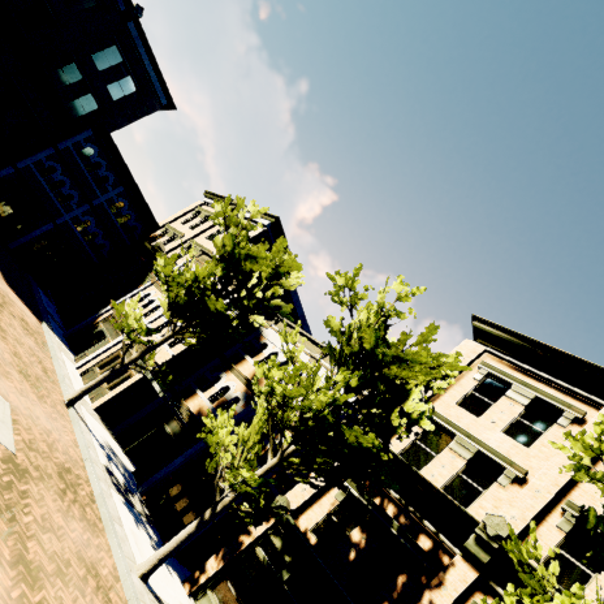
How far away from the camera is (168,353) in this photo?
62.6 feet

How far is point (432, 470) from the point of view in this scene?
13.6 metres

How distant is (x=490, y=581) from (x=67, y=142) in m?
32.5

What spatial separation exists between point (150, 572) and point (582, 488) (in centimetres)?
1230

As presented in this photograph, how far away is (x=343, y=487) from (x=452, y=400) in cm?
662

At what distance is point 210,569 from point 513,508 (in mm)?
9477

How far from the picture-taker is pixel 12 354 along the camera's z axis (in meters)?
12.5

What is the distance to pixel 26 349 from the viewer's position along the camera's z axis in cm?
1450

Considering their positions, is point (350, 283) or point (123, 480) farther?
point (123, 480)

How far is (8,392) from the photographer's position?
1008cm

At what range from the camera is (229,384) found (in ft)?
61.2

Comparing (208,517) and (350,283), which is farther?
(350,283)

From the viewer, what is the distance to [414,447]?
1460 centimetres

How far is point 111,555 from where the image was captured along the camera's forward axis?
9.15 metres

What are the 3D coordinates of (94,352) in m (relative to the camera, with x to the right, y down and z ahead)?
(-11.06, 2.72, 21.32)

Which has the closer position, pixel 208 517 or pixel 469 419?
pixel 208 517

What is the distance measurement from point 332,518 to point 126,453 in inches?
378

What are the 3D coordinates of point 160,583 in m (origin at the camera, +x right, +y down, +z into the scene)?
(-3.88, 7.77, 10.49)

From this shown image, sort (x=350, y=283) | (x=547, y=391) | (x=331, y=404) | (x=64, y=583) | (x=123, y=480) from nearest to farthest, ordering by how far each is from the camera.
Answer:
(x=64, y=583) → (x=331, y=404) → (x=350, y=283) → (x=123, y=480) → (x=547, y=391)

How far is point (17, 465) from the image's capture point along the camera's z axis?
7883mm

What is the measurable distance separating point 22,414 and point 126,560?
14.9 ft

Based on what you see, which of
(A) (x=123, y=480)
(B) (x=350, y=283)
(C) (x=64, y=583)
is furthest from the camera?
(A) (x=123, y=480)

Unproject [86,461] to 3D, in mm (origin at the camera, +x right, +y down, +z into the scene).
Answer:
(-6631, 4920, 11970)
